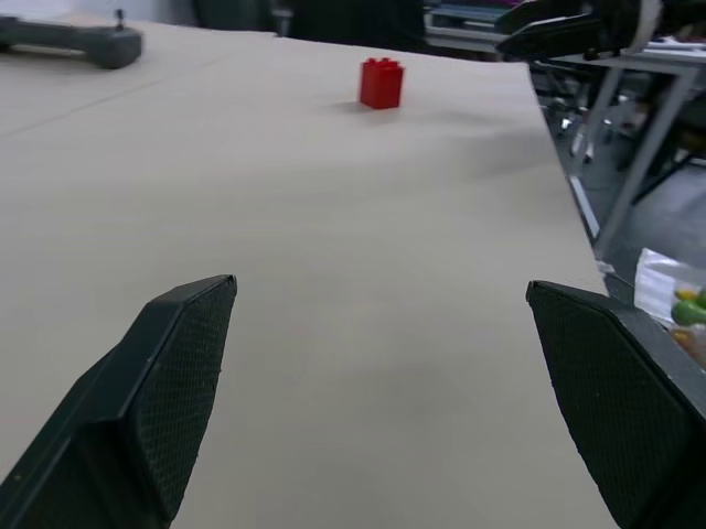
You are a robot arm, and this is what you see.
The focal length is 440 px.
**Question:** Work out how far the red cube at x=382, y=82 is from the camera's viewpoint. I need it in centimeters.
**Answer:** 41.6 cm

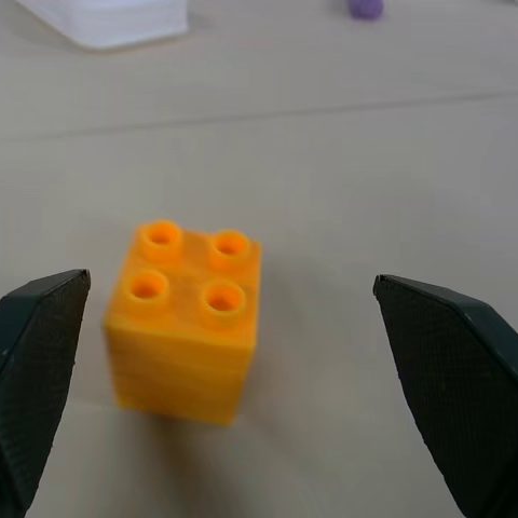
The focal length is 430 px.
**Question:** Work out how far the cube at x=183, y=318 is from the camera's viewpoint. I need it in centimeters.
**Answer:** 9.5 cm

